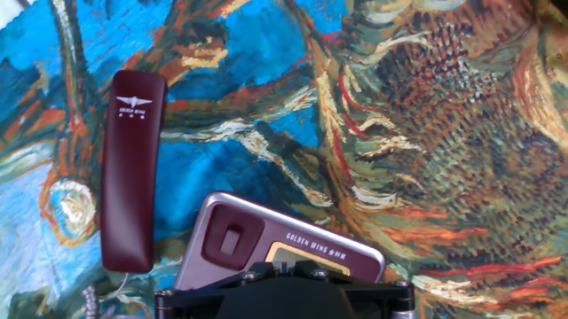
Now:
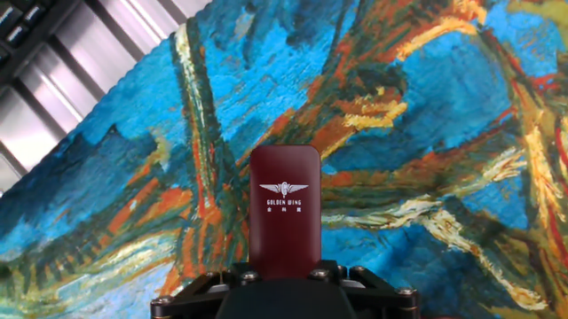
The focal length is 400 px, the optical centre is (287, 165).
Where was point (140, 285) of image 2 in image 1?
[28, 180]
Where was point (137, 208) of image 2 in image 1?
[25, 122]
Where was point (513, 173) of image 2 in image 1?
[307, 105]
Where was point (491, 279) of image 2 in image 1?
[290, 183]
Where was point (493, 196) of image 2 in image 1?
[292, 122]
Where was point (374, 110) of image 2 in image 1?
[204, 54]
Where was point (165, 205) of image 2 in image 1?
[46, 120]
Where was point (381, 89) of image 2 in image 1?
[209, 38]
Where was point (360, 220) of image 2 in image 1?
[192, 136]
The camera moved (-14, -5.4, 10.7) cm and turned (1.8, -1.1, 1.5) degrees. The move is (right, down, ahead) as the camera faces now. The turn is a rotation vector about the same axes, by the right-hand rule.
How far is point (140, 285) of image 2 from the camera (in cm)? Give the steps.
Same point in image 1: (28, 180)
Lens distortion: small
Without the rotation = (28, 180) rotated by (-1.8, 1.1, -1.5) degrees = (39, 199)
Disparity in x = 39 - 140 = -101 px
Pixels from centre = 39 - 287 = -248 px
Depth = (focal length * move right - pixels from centre * move ahead) / disparity = (400 * (-14) - (-248) * 10.7) / (-101) = (-5600 - (-2653.6)) / (-101) = -2946.4 / (-101) = 29.2 cm
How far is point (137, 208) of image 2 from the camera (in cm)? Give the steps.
Same point in image 1: (25, 122)
Lens distortion: small
Without the rotation = (25, 122) rotated by (-1.8, 1.1, -1.5) degrees = (36, 142)
Disparity in x = 36 - 137 = -101 px
Pixels from centre = 36 - 287 = -251 px
Depth = (focal length * move right - pixels from centre * move ahead) / disparity = (400 * (-14) - (-251) * 10.7) / (-101) = (-5600 - (-2685.7)) / (-101) = -2914.3 / (-101) = 28.9 cm
